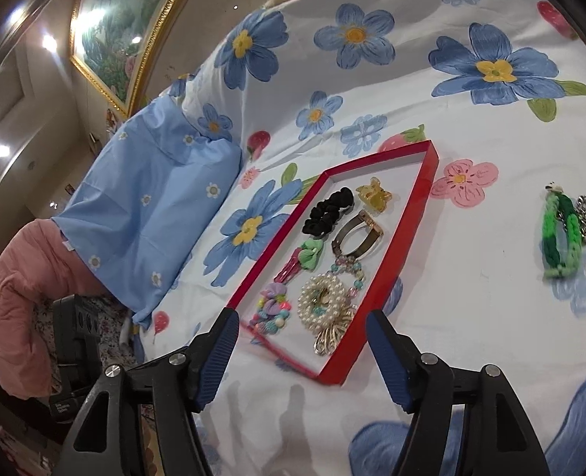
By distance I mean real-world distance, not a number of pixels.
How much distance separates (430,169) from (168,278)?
2.153 ft

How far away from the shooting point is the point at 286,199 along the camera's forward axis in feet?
1.49

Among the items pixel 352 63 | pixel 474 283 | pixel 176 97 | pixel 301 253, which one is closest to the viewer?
pixel 474 283

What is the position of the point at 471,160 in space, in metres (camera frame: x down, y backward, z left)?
(-0.091, -0.204, -0.200)

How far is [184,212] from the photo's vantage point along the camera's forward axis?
0.66m

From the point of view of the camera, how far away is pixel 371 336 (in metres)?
0.10

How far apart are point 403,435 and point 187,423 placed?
105 millimetres

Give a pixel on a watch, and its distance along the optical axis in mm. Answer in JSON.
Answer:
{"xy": [356, 233], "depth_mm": 274}

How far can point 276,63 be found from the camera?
47.7 centimetres

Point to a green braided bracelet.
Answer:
(559, 238)

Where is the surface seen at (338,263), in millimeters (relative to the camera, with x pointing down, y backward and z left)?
(26, -240, -47)

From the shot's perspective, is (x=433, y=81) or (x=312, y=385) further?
(x=433, y=81)

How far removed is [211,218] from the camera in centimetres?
69.4

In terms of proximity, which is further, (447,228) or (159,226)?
(159,226)

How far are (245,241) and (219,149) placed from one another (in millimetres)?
434

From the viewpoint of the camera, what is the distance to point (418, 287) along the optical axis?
0.17 meters

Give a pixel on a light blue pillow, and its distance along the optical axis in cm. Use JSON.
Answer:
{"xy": [151, 215], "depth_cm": 70.7}

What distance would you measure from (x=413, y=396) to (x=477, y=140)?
29.3 centimetres

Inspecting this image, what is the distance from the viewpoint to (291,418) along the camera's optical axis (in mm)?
128

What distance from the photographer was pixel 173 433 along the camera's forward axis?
4.0cm

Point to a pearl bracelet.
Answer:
(323, 299)

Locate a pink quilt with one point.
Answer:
(19,293)

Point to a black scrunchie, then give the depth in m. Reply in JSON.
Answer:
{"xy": [328, 210], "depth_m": 0.326}
